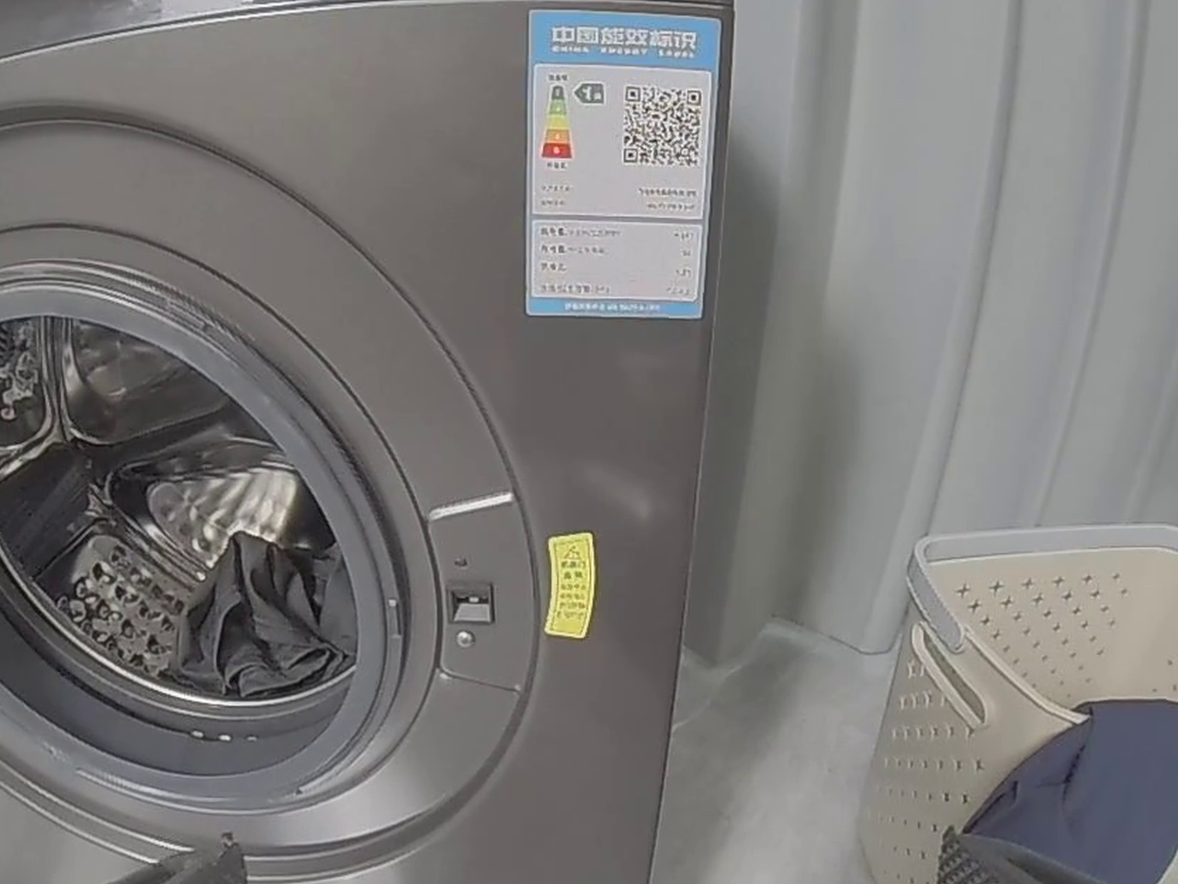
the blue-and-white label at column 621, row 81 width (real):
6.4 cm.
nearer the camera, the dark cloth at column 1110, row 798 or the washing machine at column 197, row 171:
The washing machine.
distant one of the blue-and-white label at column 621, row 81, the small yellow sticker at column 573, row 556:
The small yellow sticker.
